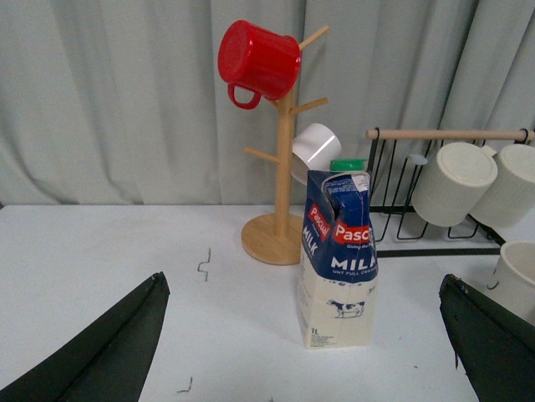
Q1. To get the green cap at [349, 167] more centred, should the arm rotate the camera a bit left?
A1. No

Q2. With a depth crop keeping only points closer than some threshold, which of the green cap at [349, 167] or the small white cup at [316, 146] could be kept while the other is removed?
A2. The green cap

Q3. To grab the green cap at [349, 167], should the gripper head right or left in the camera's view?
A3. Right

